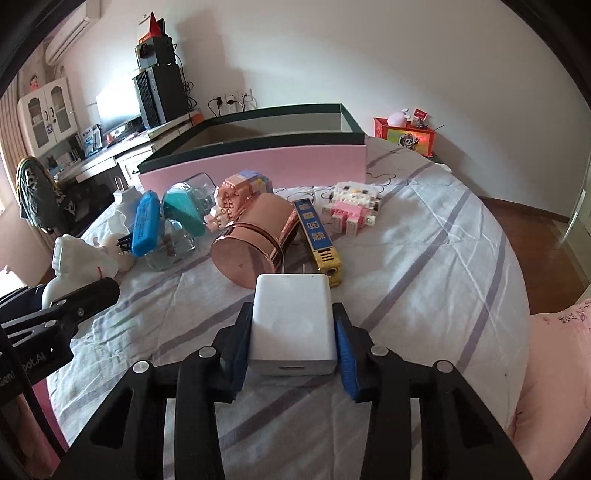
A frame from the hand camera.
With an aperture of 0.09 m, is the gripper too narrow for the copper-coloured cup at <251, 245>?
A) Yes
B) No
B) No
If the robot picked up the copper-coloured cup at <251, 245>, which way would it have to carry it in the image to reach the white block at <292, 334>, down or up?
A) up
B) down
B) down
